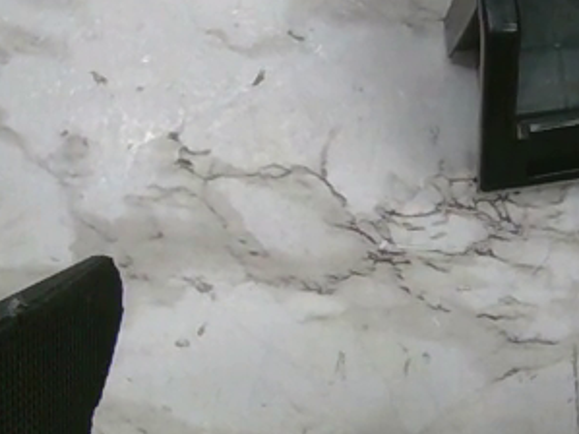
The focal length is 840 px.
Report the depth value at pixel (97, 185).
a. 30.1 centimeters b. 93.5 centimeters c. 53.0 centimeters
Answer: a
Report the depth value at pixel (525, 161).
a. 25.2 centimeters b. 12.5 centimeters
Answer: a
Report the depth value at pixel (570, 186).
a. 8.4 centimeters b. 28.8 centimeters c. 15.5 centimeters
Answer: b
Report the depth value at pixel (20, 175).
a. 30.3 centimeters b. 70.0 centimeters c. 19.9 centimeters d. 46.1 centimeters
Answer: a
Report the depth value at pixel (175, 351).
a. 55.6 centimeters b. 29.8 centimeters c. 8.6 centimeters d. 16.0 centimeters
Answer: b
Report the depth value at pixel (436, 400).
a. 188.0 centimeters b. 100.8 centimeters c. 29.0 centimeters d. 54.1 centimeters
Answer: c
